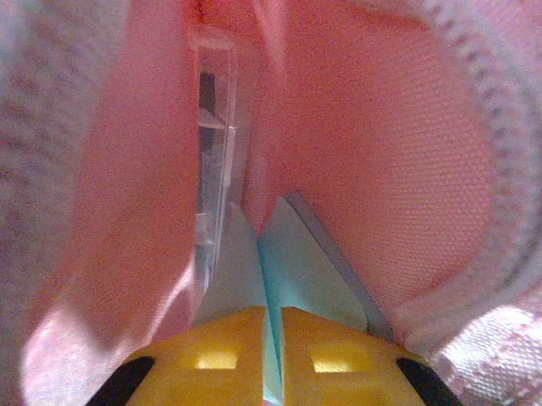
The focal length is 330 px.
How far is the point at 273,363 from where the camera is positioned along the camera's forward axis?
0.090 metres

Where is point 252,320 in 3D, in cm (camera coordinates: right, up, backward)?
(-0.4, -2.8, -8.1)

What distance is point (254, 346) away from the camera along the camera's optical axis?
6.9cm

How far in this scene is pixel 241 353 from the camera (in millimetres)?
69

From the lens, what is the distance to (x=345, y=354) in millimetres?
69

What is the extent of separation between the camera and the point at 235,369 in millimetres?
61

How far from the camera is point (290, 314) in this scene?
0.084 m

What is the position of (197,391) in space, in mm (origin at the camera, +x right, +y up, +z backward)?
(-13, -34, -59)

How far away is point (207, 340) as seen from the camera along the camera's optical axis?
7.2 cm

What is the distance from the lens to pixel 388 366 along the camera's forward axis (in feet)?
0.201

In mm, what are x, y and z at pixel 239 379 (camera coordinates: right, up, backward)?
(-5, -31, -58)

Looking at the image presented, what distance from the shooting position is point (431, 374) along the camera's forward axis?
0.198ft
